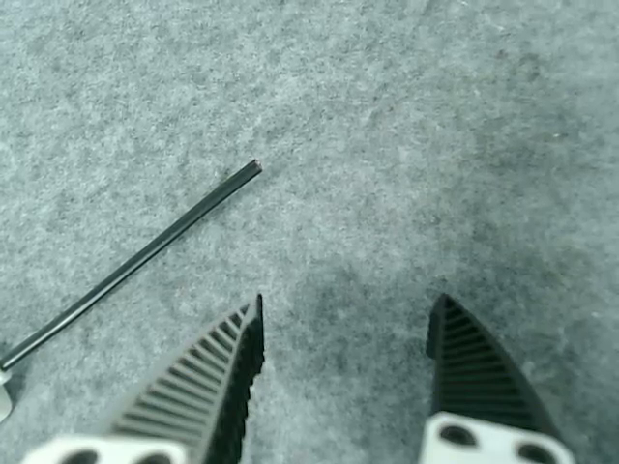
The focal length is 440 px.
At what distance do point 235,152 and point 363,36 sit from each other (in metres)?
0.063

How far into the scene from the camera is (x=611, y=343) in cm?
12.2

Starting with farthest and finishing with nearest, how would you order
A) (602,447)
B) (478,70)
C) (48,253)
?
(48,253), (478,70), (602,447)

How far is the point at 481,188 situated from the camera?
13.8 cm

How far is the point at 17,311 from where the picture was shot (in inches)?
6.49

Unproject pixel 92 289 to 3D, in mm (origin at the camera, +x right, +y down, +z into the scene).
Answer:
(-78, 20, 160)

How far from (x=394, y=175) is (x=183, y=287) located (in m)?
0.082

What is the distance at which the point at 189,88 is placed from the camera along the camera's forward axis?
0.562 ft

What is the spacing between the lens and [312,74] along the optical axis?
0.160 m

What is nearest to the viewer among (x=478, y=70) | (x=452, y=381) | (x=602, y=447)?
(x=452, y=381)

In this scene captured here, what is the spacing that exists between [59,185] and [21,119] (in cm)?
4.0

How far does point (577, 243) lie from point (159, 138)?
0.148 m

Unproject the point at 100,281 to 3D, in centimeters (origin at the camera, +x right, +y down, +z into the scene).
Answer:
(-7.6, 1.8, 16.0)

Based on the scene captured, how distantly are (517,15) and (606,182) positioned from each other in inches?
2.49

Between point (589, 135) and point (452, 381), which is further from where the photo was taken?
point (589, 135)

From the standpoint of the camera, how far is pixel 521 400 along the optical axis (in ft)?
0.282

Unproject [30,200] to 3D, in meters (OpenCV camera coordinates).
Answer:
(-0.111, -0.013, 0.176)

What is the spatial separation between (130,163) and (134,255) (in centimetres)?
3.8

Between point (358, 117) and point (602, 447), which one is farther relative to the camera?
point (358, 117)

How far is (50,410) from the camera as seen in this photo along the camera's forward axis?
0.500 ft

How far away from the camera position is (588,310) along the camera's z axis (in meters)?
0.125

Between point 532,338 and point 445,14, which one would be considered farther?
point 445,14

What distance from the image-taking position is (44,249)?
0.169 metres
